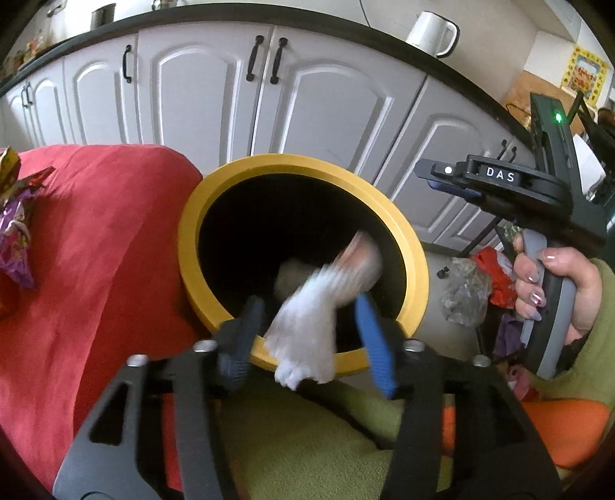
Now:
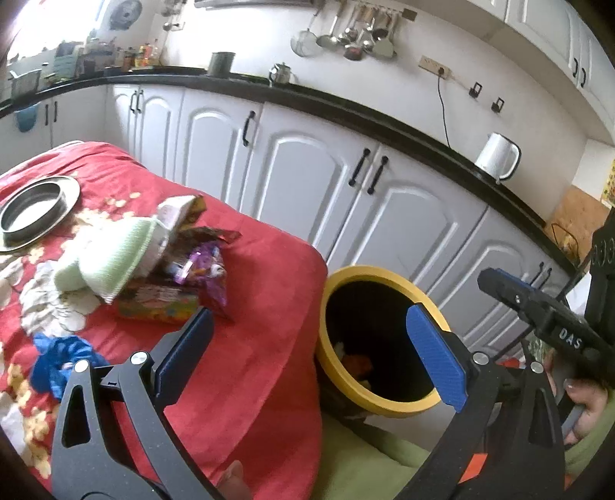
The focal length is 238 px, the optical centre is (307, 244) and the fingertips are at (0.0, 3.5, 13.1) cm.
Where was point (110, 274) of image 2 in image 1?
out of view
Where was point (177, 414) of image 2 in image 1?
out of view
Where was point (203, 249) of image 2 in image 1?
[9, 209]
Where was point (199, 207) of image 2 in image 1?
[12, 161]
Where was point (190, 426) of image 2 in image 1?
out of view
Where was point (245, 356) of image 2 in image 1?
[47, 341]
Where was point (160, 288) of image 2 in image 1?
out of view
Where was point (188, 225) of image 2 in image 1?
[9, 189]
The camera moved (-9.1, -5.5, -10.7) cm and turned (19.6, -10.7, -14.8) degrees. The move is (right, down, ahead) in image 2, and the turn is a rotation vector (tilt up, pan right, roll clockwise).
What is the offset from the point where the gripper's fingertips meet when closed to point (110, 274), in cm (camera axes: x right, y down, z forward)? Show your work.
Same point in image 1: out of view, so can't triangulate
Estimated depth ≈ 12.8 cm
Right of the camera ≈ -14.4 cm
Down from the camera ≈ 2.2 cm
From the fingertips = (right, down, depth) - fingertips = (-14.4, 2.2, 12.8) - (0.0, 3.5, 13.1) = (-14.4, -1.3, -0.3) cm
Would the fingertips close on that exact spot? no
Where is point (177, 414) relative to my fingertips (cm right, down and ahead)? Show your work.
Same point in image 1: out of view, so can't triangulate
Estimated depth ≈ 11.8 cm
Right of the camera ≈ -9.3 cm
Down from the camera ≈ 12.1 cm
From the fingertips = (right, down, depth) - fingertips = (-9.3, 12.1, 11.8) - (0.0, 3.5, 13.1) = (-9.3, 8.6, -1.3) cm
Would the fingertips close on that exact spot? no
